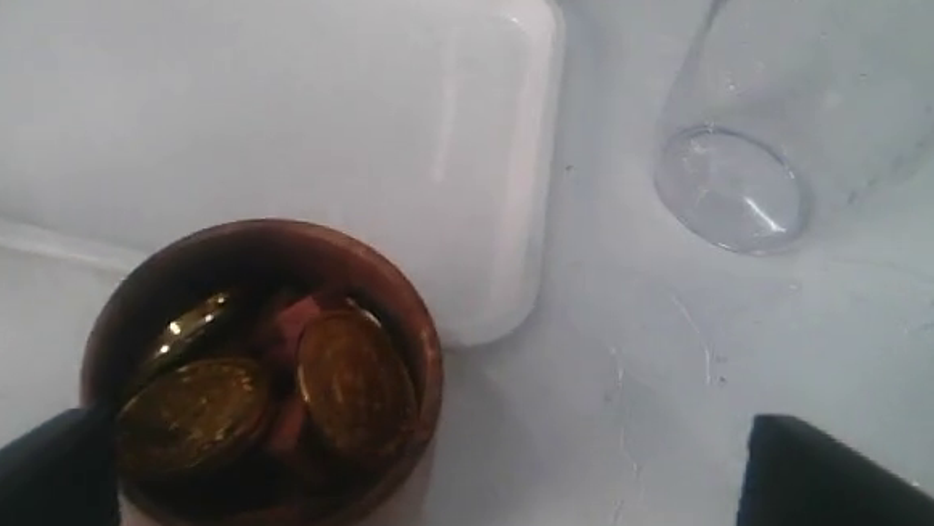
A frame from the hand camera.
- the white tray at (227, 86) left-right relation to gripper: left
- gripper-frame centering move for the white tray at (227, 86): left 0.070 meters, up 0.025 meters
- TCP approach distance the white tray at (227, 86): 0.186 meters
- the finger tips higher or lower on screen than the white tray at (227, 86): lower
